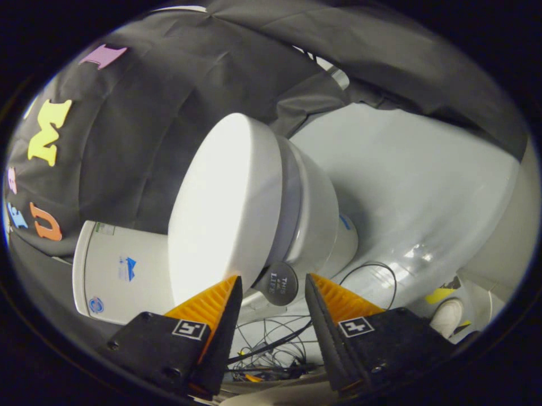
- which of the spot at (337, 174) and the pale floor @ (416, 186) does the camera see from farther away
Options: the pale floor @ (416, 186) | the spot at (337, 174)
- the spot at (337, 174)
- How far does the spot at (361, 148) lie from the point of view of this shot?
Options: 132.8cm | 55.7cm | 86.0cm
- 55.7cm
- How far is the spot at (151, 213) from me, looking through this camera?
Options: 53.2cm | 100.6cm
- 100.6cm
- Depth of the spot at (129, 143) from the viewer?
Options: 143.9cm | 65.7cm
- 65.7cm
